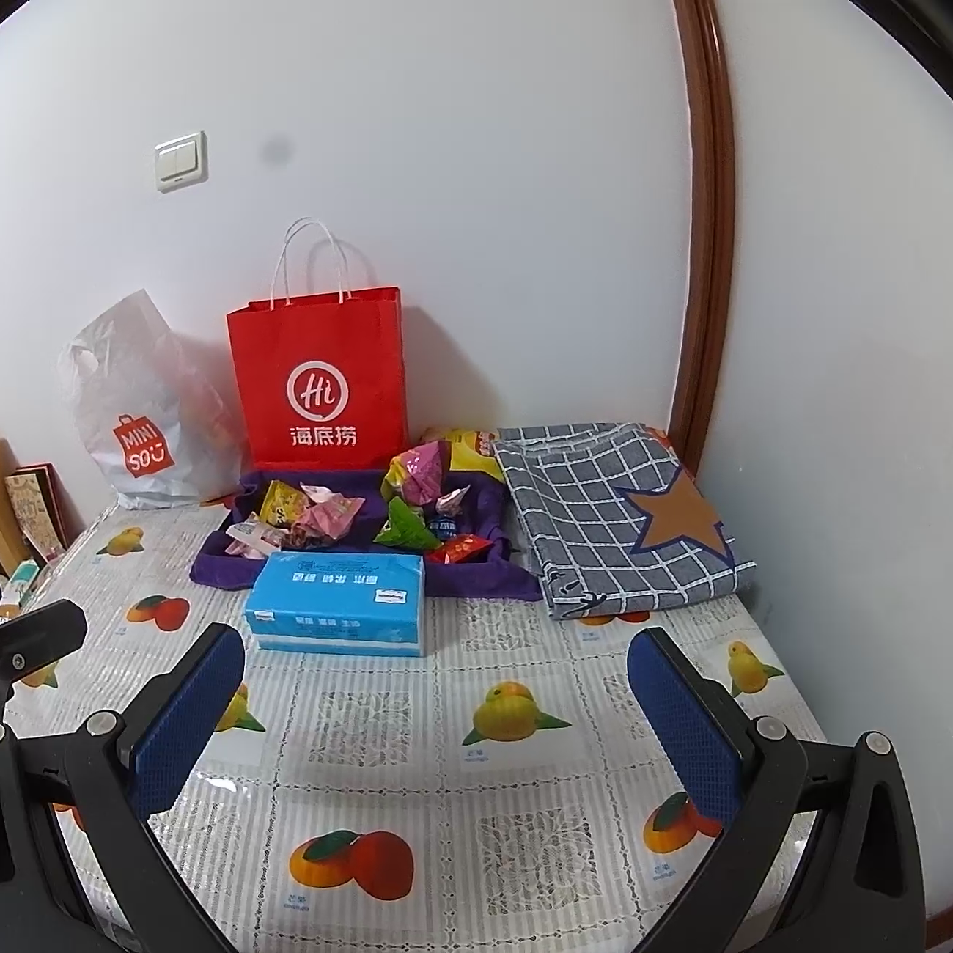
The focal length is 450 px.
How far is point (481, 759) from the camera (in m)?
0.294
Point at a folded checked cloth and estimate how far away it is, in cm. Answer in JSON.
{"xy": [611, 513], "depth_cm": 54.0}
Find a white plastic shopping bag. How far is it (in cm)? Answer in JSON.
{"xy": [141, 418], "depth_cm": 51.9}
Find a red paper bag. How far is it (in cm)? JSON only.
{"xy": [322, 382], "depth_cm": 55.9}
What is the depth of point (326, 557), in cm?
41.6
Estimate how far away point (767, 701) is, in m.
0.304
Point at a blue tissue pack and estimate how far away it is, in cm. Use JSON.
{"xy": [339, 612], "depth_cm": 36.1}
